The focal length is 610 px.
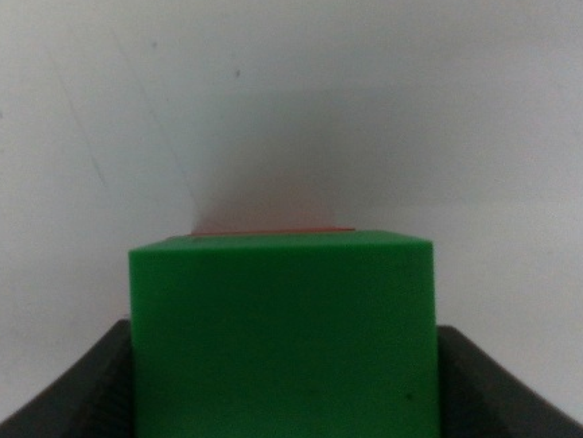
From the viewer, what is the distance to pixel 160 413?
0.11 metres

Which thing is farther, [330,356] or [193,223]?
[193,223]

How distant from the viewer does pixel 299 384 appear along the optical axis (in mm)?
107

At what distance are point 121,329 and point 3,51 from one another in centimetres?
13.2

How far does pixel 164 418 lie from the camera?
0.11 metres

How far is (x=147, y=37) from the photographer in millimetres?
201

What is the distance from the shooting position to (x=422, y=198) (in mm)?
209

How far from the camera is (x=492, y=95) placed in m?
0.21

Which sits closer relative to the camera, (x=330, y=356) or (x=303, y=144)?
(x=330, y=356)

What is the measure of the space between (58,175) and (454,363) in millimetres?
149

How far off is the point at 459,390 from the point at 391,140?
12.0 centimetres

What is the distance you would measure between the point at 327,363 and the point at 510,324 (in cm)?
12.5

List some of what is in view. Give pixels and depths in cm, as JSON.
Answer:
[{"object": "green cube", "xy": [284, 375], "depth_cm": 10.7}]

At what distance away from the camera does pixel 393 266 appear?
4.30 inches

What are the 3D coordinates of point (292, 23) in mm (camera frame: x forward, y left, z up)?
(204, 0, 65)

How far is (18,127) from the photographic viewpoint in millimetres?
199

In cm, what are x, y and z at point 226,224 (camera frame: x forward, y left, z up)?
(20.6, 2.2, -0.2)
